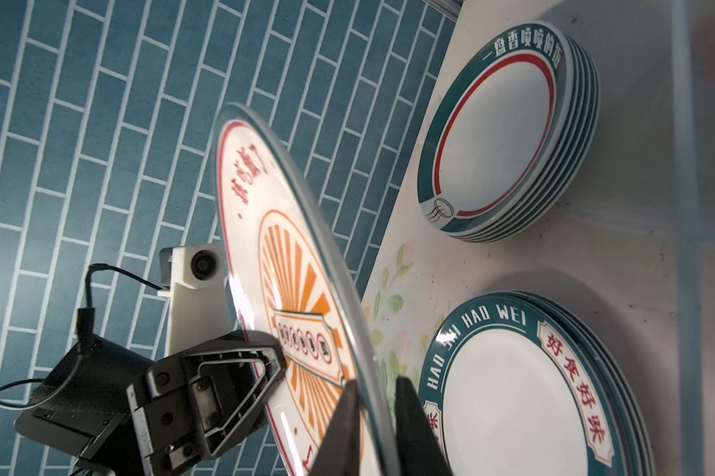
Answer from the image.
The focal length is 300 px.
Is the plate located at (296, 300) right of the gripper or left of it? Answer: left
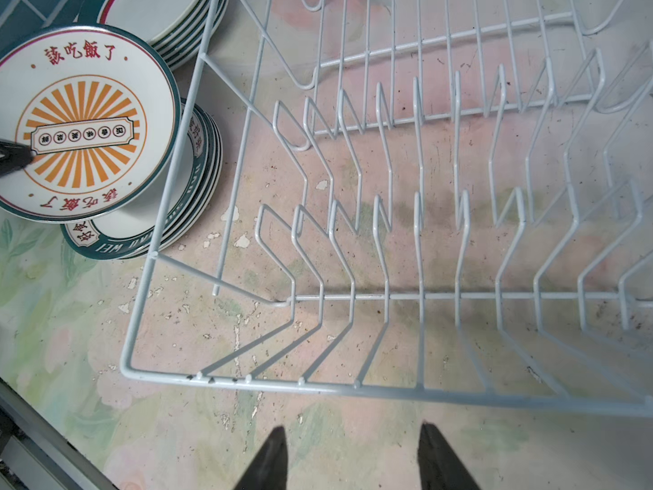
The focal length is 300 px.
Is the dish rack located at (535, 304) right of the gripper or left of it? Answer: right
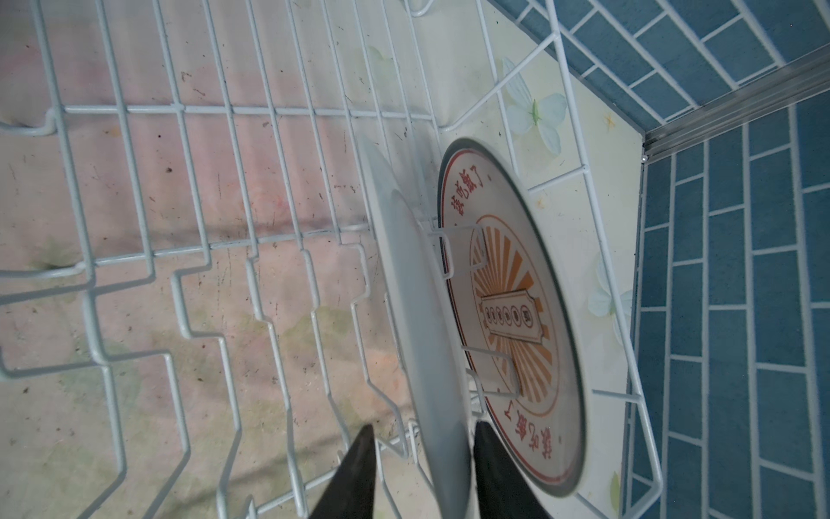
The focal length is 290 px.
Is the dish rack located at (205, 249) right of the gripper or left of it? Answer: left
